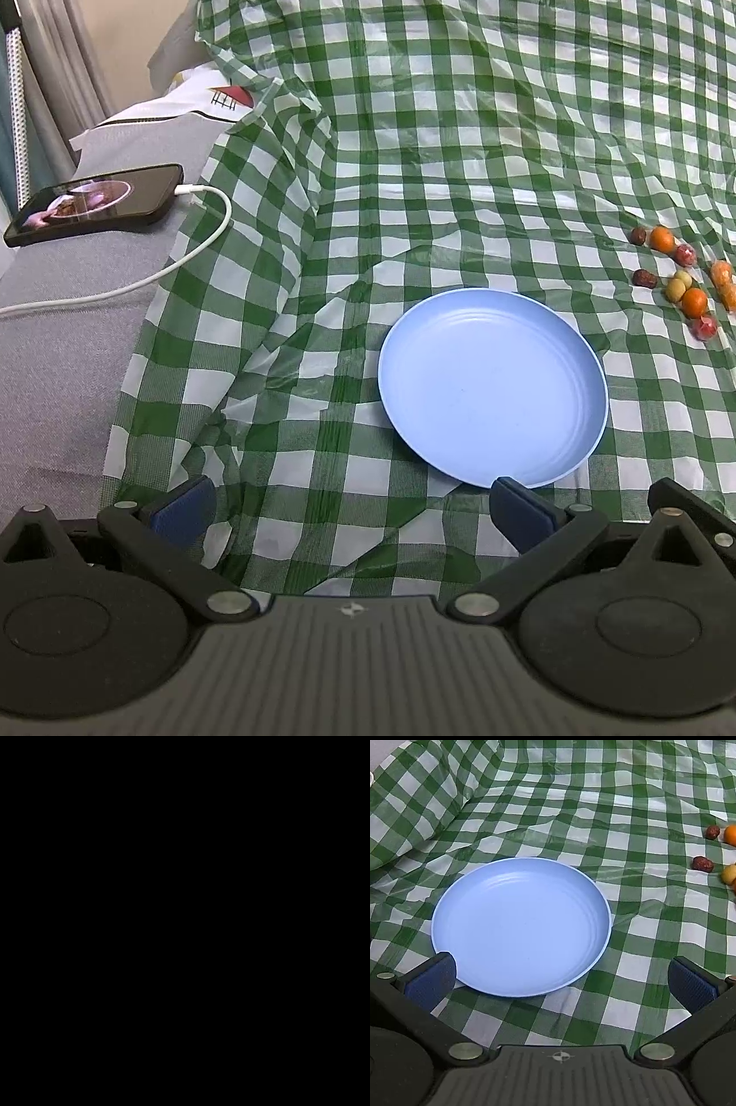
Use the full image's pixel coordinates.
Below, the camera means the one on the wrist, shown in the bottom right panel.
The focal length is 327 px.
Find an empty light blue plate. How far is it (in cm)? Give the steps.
Pixel: (522, 928)
Endpoints: (431, 927), (612, 927)
Apparent size = 612 - 431 = 181 px
Actual size ~ 19.8 cm
Depth = focal length * actual size / apparent size = 327 * 19.8 / 181 = 35.8 cm
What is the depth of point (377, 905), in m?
0.380
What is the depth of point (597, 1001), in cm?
30.2
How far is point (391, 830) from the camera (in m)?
0.397
